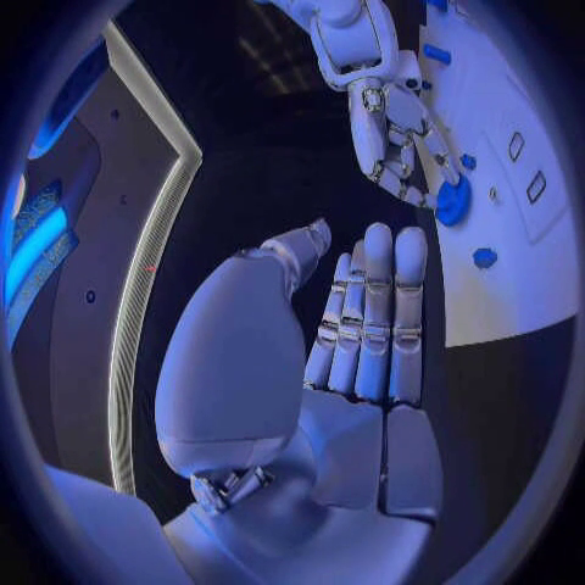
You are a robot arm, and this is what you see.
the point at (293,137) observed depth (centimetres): 108.9
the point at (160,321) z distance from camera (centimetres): 94.5
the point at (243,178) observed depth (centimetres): 111.6
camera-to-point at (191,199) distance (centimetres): 129.0
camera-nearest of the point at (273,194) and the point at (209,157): point at (273,194)
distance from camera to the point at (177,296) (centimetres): 95.9
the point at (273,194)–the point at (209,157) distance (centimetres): 120.2
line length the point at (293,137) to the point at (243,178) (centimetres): 47.5
